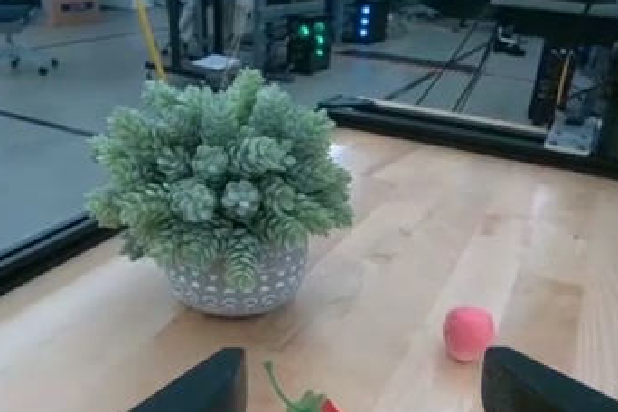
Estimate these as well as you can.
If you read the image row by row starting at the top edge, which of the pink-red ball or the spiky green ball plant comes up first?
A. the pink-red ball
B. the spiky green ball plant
B.
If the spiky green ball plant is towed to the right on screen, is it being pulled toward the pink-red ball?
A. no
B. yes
B.
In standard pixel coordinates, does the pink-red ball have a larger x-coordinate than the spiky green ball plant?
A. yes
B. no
A.
